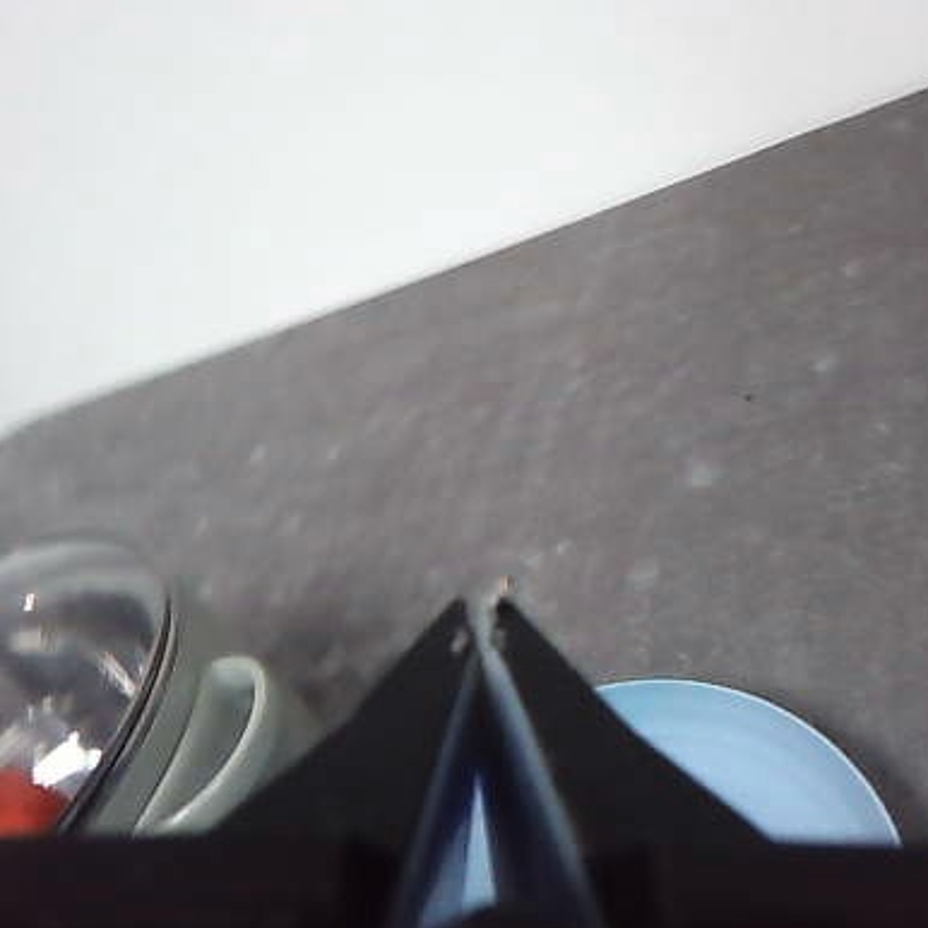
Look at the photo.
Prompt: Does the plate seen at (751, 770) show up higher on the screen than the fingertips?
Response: No.

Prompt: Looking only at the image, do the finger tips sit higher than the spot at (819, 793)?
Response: Yes.

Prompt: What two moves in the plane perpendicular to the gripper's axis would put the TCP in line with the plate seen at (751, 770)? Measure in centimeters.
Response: Go 9 cm to the right and 17 cm down.

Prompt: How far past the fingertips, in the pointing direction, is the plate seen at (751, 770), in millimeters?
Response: Roughly 187 mm ahead of the tips.

